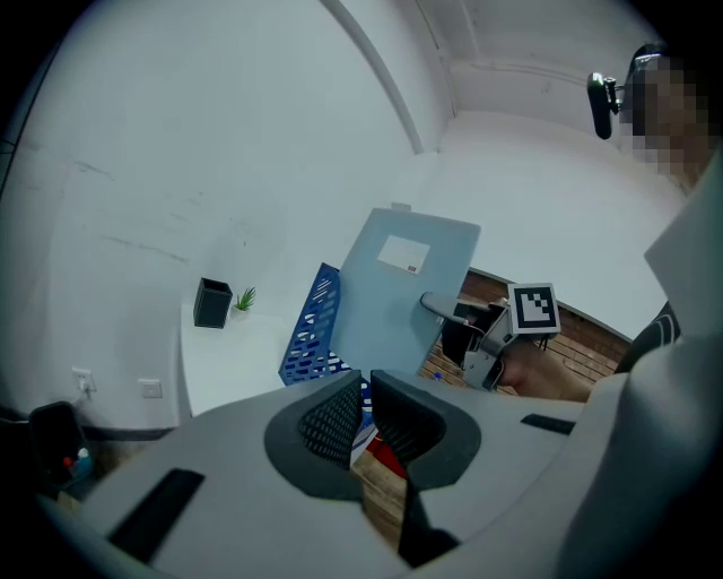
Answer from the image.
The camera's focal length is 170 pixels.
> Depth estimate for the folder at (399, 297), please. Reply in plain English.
Roughly 11.2 inches.
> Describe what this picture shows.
A wide-angle view from a gripper shows a person using another hand-held gripper with a square black-and-white marker near a pale blue-grey panel and a blue perforated holder, with a small plant and a dark container on a white surface to the left.
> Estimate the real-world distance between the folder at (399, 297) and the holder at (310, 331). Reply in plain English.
Looks like 7.8 inches.
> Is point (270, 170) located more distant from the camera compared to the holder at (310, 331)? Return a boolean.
True
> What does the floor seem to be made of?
Wooden planks
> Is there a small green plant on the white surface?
Yes, a small green plant sits on the white surface beside a dark container.
